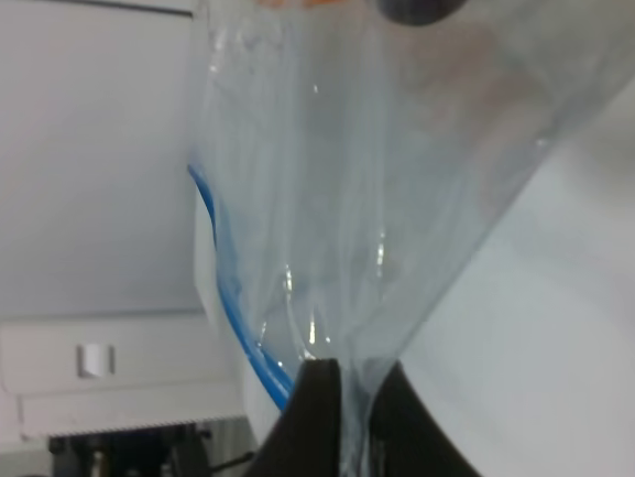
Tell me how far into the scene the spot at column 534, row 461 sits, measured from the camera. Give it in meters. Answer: 0.084
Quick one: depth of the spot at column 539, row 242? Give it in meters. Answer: 0.177
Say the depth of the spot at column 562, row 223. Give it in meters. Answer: 0.168
